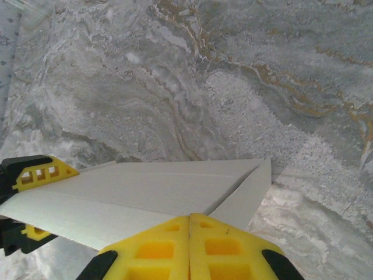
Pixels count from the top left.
- TCP to the box at (146, 193) along tool axis: 4.8cm
- side offset the box at (146, 193): 2.7cm left
